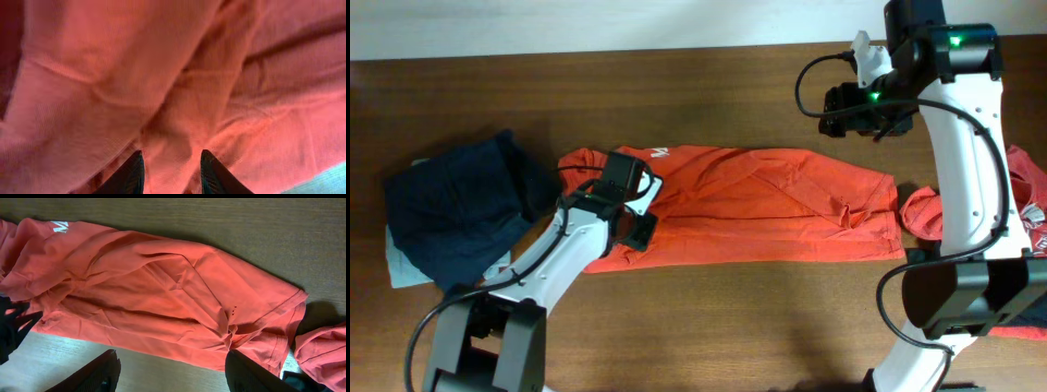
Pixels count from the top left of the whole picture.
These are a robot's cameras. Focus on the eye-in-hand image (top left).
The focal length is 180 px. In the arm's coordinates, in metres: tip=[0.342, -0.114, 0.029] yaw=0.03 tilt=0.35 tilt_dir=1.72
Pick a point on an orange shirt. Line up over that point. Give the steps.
Orange shirt: at (161, 80)
Going straight down, the gripper lands at: (173, 146)
Error right in the image ≈ -0.008 m
Error up in the image ≈ 0.042 m
Image right, in the arm's axes = (cos(yaw), sin(yaw)) = (cos(0.03), sin(0.03)) = (1.000, 0.030)
Image up, in the arm's axes = (-sin(yaw), cos(yaw)) = (-0.030, 1.000)
Move = error right · image right + error up · image up = -0.008 · (1.000, 0.030) + 0.042 · (-0.030, 1.000) = (-0.009, 0.042) m
Goal = tip + move = (0.342, -0.114) + (-0.009, 0.042) = (0.333, -0.072) m
Length of the move = √((-0.009)² + 0.042²) = 0.043 m
Lined up already (within 0.02 m)? 0.043 ≥ 0.02, so no
